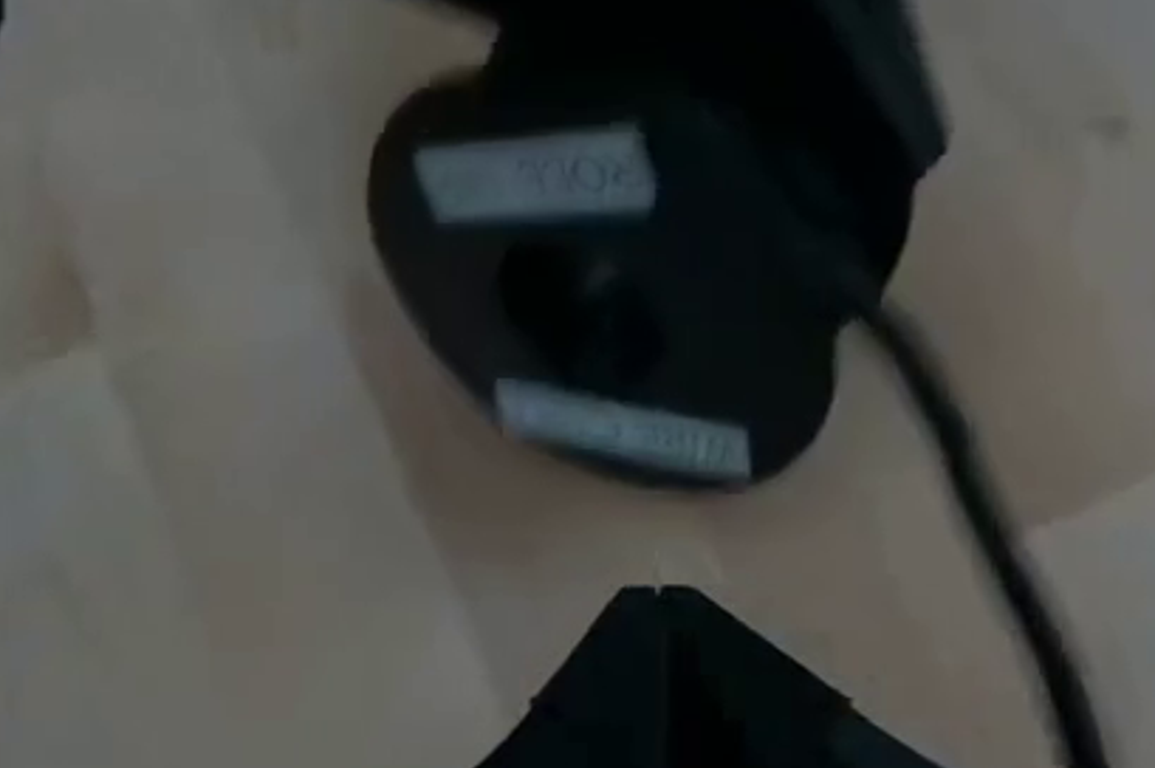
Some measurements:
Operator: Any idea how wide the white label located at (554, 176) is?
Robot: around 1.0 centimetres
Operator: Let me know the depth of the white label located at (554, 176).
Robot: around 11.8 centimetres
